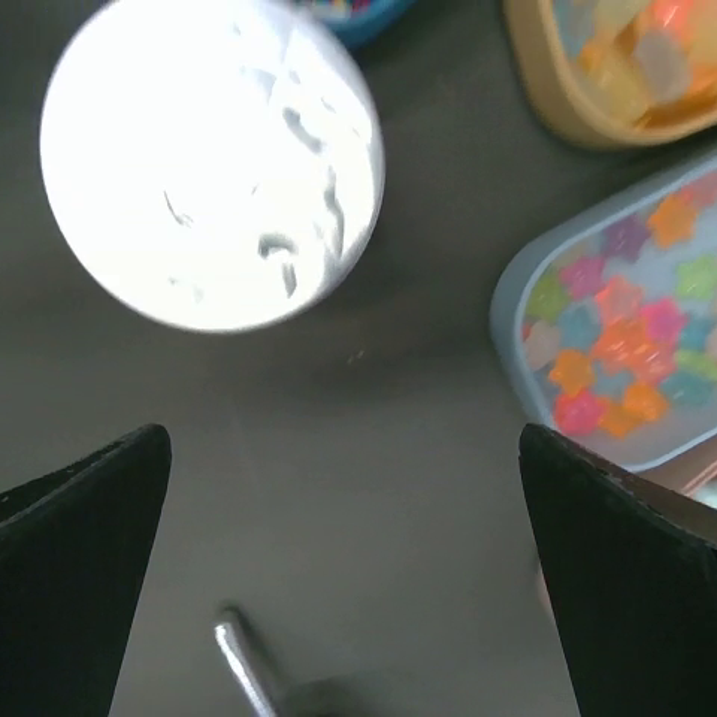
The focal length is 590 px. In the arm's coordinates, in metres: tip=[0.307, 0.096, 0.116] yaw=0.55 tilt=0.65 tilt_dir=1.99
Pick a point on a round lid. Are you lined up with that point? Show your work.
Round lid: pixel (214, 163)
Where the gripper would land, going straight down: (322, 352)
Error right in the image ≈ -0.030 m
Error up in the image ≈ 0.069 m
Image right, in the arm's axes = (cos(yaw), sin(yaw)) = (cos(0.55), sin(0.55)) = (0.853, 0.523)
Image up, in the arm's axes = (-sin(yaw), cos(yaw)) = (-0.523, 0.853)
Move = error right × image right + error up × image up = -0.030 × (0.853, 0.523) + 0.069 × (-0.523, 0.853) = (-0.062, 0.043) m
Goal = tip + move = (0.307, 0.096) + (-0.062, 0.043) = (0.245, 0.139) m
Length of the move = √((-0.062)² + 0.043²) = 0.075 m
Lined up (within 0.02 m)? 0.075 ≥ 0.02, so no
